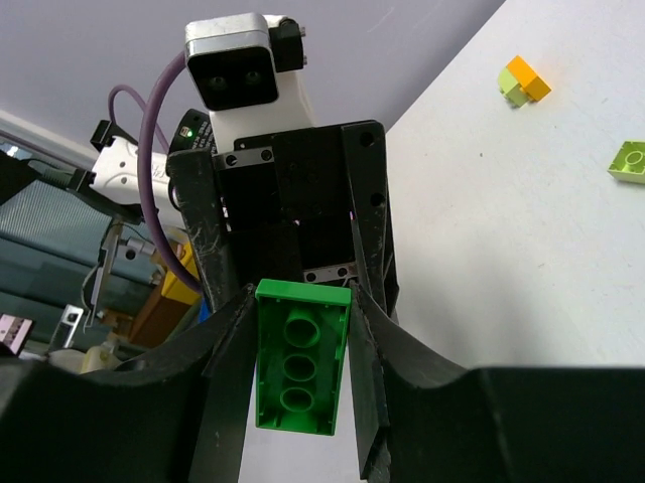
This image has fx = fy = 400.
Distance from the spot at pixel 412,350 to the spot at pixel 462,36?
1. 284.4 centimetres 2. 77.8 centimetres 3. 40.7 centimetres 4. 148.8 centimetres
2
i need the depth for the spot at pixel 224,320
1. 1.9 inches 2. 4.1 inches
2
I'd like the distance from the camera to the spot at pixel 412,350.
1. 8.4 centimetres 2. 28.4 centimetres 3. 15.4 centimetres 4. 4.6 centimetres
1
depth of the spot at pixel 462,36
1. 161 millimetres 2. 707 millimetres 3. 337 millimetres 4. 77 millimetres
2
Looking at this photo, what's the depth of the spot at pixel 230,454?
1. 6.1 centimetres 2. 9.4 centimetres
2
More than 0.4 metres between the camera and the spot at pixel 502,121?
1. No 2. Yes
2
